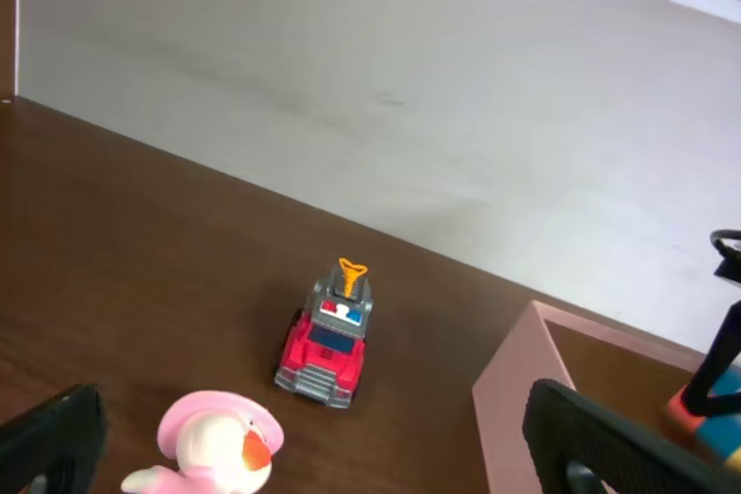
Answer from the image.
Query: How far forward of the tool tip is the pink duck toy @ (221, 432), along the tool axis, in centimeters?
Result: 8.7 centimeters from the fingertips.
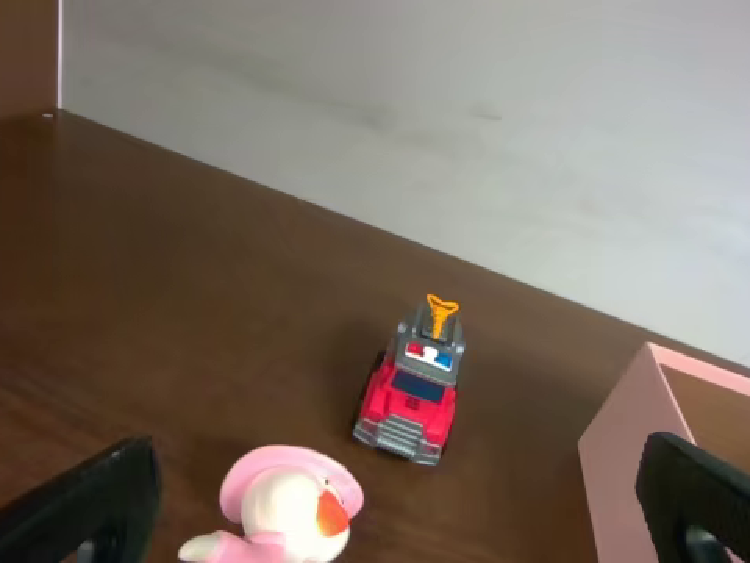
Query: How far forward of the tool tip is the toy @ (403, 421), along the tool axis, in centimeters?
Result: 16.9 centimeters from the fingertips.
